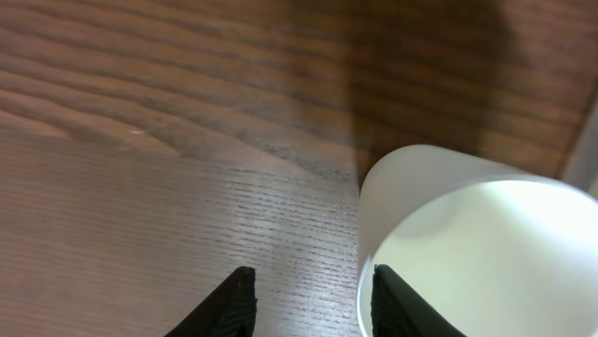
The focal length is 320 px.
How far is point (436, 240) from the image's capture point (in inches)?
6.70

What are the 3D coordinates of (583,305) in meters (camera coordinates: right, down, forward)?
(0.091, 0.044, 0.100)

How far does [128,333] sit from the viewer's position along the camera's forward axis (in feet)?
0.693

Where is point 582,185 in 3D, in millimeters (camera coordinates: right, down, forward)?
(147, 9, 162)

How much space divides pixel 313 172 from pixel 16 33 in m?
0.163

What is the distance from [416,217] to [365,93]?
7.3 centimetres

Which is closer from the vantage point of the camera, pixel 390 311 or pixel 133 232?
pixel 390 311

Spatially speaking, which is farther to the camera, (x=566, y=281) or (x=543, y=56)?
(x=543, y=56)

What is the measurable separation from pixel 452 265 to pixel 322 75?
0.112 metres

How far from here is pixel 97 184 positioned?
0.183m

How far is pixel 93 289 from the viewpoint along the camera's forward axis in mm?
203

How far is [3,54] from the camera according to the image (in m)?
0.165

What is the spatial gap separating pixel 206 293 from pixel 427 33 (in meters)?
0.189

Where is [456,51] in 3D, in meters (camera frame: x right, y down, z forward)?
(0.075, -0.056, 0.152)

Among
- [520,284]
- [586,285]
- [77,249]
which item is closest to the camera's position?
[586,285]

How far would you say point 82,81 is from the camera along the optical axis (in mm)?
166

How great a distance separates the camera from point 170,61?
0.161 metres

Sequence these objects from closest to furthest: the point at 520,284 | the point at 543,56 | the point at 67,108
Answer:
1. the point at 520,284
2. the point at 543,56
3. the point at 67,108

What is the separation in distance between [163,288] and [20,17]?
0.530ft

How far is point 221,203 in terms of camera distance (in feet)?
0.594

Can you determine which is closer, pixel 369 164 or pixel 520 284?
pixel 520 284

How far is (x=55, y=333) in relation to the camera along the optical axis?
21.5 centimetres
